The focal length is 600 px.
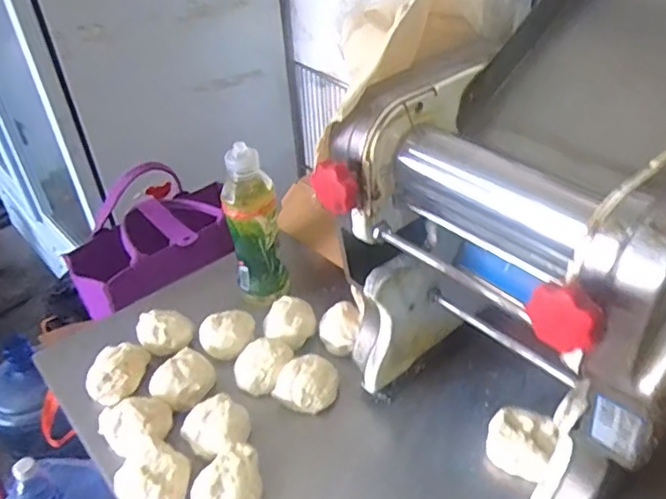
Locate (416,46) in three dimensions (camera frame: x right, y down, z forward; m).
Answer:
(0.082, -0.199, 0.595)

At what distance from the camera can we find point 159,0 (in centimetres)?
122.7

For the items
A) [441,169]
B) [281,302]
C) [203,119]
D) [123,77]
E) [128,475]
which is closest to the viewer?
[441,169]

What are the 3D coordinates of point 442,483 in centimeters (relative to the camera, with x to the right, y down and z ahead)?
(11.2, 23.9, 60.7)

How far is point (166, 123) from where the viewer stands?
4.487 feet

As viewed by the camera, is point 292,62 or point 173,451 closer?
point 173,451

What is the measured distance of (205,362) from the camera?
28.33 inches

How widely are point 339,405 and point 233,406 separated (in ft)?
0.399

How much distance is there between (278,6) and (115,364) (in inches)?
39.41

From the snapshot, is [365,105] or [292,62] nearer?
[365,105]

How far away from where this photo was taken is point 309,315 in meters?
0.771

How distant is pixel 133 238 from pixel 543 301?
81.6cm

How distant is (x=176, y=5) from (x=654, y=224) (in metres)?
1.144

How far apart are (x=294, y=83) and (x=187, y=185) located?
1.218 ft

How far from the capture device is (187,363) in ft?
2.323

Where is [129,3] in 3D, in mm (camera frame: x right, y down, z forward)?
(-397, -480, 1195)

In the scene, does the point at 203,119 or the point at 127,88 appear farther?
the point at 203,119

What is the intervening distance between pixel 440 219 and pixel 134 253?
1.859 ft

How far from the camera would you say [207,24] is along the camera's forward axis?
1.294 meters

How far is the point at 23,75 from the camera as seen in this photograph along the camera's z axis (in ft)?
6.362

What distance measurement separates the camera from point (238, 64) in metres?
1.399

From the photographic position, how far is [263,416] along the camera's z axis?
68.0 cm

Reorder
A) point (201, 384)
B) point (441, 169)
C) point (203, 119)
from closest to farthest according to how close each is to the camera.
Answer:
point (441, 169)
point (201, 384)
point (203, 119)
